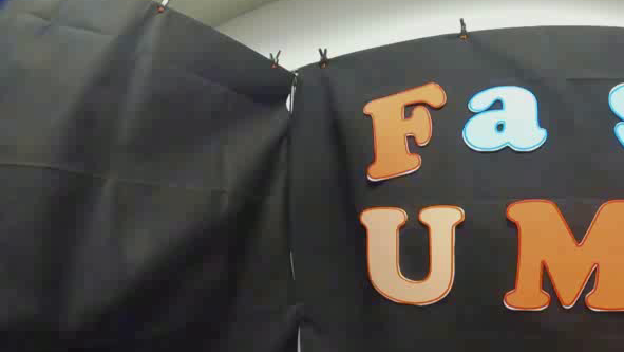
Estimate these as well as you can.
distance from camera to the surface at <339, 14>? 62.1 inches
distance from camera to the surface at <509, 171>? 30.0 inches
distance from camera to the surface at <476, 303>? 28.2 inches
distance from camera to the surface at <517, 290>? 25.7 inches
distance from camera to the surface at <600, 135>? 24.4 inches
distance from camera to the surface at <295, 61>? 61.4 inches
